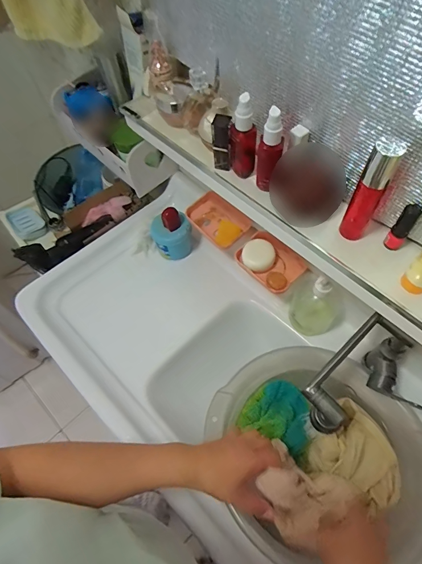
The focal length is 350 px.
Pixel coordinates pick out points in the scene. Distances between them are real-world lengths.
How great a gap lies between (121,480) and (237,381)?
270 millimetres

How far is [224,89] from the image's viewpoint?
1.699 ft

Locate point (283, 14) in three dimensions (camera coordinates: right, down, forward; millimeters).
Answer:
(78, -283, 368)

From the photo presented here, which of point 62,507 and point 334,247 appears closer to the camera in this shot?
point 62,507

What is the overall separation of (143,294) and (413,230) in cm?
57.1

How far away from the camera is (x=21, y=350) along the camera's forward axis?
126.1 centimetres

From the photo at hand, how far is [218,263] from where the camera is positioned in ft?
2.631

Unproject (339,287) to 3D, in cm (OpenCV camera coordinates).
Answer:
(23.8, 1.1, 62.9)

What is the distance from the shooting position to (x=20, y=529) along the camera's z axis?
0.274 metres

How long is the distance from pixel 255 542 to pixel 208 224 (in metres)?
0.542

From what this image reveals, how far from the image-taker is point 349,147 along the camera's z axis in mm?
423

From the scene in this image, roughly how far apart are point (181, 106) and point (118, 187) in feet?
1.134

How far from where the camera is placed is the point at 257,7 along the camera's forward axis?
1.269ft

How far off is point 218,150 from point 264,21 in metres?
0.159

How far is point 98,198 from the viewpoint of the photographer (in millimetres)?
829

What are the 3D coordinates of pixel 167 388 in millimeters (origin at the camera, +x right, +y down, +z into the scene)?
(-91, 223, 728)

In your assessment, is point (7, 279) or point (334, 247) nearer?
point (334, 247)

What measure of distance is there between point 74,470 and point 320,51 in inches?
20.05

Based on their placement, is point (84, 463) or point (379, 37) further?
point (84, 463)

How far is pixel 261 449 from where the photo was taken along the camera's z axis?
1.553 feet

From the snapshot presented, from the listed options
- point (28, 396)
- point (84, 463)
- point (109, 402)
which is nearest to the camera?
point (84, 463)

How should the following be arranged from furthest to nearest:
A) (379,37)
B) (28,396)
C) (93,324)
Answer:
(28,396) > (93,324) > (379,37)

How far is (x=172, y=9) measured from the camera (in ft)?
1.633
